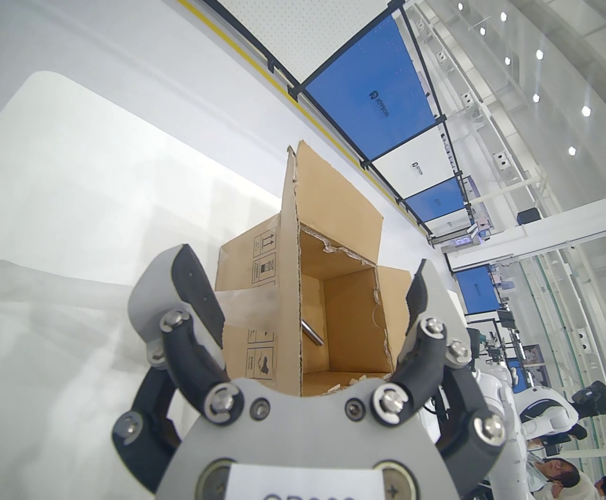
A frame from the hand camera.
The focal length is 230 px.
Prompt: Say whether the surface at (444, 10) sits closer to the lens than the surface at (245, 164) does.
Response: No.

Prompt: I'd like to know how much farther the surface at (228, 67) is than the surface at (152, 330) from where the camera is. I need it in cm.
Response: Approx. 147.6 cm.

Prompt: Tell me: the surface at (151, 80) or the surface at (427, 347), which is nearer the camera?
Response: The surface at (427, 347).

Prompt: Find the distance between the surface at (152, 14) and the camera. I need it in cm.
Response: Approx. 116.5 cm.

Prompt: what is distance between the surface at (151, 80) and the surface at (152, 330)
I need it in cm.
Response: Approx. 150.2 cm.

